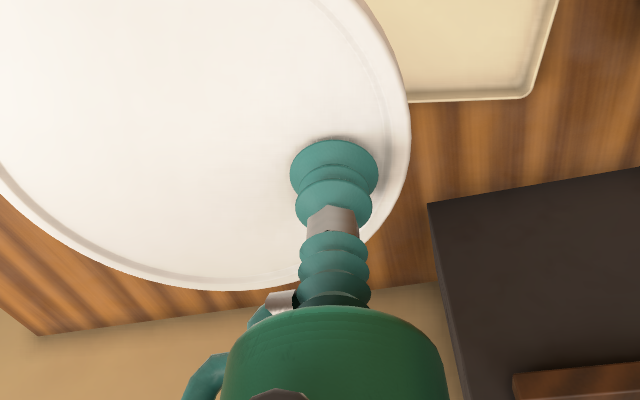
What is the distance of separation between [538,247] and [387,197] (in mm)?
325

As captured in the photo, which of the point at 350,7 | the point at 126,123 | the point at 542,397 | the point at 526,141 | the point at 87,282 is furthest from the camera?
the point at 87,282

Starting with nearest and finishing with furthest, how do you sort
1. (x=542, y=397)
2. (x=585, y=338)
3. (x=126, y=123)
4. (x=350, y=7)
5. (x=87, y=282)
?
(x=350, y=7) → (x=126, y=123) → (x=542, y=397) → (x=585, y=338) → (x=87, y=282)

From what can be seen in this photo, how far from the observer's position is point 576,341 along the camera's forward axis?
1.094ft

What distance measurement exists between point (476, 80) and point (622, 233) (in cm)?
18.5

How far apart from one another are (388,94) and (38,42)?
0.083 metres

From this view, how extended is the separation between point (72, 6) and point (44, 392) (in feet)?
2.185

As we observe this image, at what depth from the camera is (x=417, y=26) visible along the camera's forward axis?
1.130ft

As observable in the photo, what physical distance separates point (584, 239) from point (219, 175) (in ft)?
1.230

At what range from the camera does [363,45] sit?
10.0cm

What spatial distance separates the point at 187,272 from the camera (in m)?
0.162

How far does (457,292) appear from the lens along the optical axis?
0.389 metres

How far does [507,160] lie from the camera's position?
0.435 metres

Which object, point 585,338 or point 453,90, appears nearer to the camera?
point 585,338

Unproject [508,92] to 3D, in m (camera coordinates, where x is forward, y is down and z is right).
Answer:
(0.370, -0.089, 0.156)

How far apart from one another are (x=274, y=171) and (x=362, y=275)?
0.147ft

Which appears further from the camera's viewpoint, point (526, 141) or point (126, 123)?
point (526, 141)

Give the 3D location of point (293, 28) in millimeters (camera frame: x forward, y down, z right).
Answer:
(100, -38, -6)

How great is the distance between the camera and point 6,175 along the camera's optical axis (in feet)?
0.433

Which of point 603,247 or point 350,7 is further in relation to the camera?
point 603,247

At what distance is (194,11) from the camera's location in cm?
9.8

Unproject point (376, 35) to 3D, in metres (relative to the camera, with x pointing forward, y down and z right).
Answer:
(0.099, -0.036, 0.012)

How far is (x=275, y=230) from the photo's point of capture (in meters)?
0.145
